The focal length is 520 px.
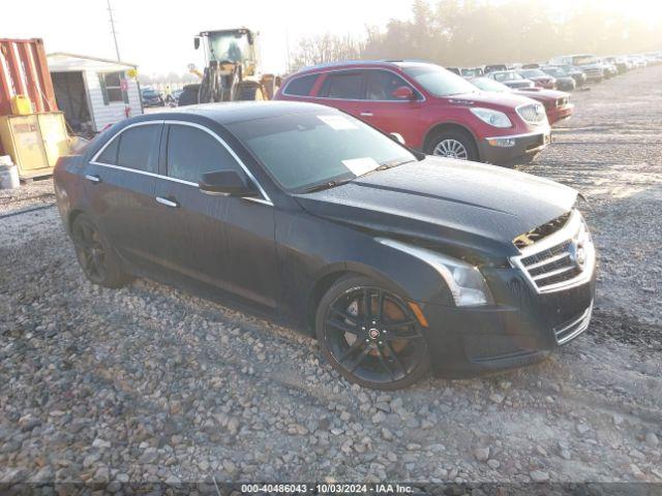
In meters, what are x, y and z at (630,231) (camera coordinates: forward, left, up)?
(5.53, -3.17, 0.17)

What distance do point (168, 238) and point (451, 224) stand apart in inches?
86.5

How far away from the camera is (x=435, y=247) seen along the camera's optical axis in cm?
278

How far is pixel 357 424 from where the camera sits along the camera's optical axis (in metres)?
2.87

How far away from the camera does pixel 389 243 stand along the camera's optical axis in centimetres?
284

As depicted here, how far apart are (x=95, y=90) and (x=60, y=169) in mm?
18286

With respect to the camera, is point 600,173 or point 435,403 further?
point 600,173

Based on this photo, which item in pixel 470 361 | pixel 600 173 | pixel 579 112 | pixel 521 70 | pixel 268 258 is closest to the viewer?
pixel 470 361

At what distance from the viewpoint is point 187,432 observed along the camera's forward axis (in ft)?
9.46

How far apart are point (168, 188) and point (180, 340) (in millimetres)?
1135

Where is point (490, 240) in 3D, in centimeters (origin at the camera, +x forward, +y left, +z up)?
(270, -83, 4)

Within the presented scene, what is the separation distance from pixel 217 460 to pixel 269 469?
11.2 inches

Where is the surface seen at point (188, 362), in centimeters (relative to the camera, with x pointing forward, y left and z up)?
(358, 98, -78)

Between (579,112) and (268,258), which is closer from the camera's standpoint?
(268,258)

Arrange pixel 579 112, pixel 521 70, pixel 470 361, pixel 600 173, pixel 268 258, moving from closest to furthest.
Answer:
pixel 470 361 → pixel 268 258 → pixel 600 173 → pixel 579 112 → pixel 521 70

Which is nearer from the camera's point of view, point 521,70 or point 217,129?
point 217,129

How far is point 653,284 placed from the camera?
13.9ft

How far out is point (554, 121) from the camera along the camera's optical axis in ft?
40.0

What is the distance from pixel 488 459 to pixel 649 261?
10.3ft

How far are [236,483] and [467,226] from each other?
174 cm

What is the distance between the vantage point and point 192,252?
3.79m

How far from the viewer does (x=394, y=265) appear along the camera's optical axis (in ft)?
9.12

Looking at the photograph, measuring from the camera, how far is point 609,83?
37031 mm
